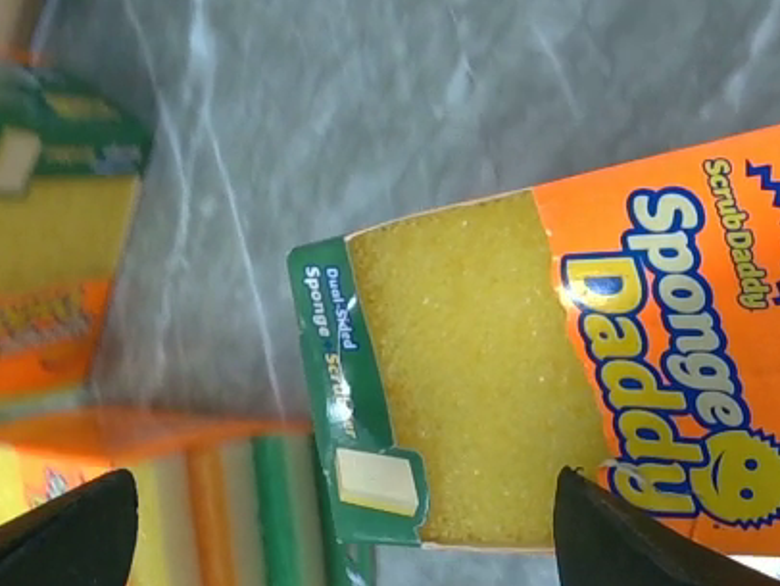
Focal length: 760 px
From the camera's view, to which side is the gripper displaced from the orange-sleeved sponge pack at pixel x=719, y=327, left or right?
left
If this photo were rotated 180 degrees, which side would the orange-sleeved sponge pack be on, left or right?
left
